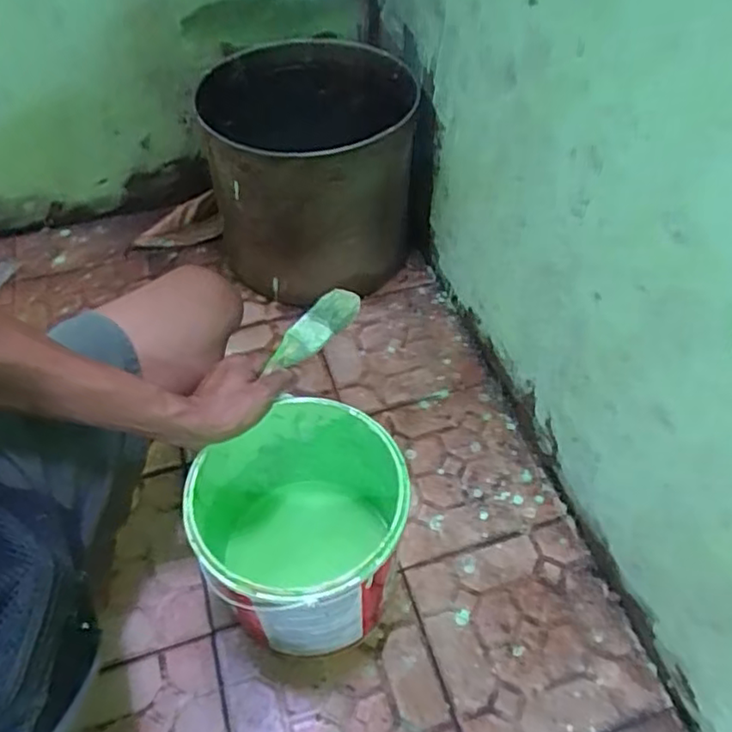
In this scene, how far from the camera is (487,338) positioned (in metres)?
0.833

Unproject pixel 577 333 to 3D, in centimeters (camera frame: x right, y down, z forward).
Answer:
(20.5, -3.1, 61.7)

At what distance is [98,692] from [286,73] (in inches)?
33.27

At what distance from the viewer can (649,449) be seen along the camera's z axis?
541mm

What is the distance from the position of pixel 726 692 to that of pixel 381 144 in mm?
664

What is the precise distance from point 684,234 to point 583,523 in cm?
35.2

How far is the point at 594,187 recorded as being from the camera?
21.08 inches

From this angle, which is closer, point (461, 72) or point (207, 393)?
point (207, 393)

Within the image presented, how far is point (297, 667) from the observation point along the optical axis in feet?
2.047

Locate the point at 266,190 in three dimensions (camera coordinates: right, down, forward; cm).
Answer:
(-12.6, -22.2, 80.6)

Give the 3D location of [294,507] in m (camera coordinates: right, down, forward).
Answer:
(-0.078, 0.155, 0.697)

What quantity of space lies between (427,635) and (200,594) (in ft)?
0.782

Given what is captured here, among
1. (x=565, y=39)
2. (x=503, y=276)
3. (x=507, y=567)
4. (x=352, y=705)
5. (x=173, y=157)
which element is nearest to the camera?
(x=565, y=39)

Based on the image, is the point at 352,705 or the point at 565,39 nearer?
the point at 565,39

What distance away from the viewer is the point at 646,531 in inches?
22.43

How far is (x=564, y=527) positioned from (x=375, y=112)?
58.6 centimetres

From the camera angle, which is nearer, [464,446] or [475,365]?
[464,446]

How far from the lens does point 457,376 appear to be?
86.0 cm

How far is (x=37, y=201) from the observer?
1032 millimetres

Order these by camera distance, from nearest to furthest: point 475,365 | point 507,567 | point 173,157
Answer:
point 507,567
point 475,365
point 173,157

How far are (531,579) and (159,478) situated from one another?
43.7 cm

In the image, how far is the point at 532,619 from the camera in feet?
2.123

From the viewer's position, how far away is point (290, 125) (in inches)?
38.43
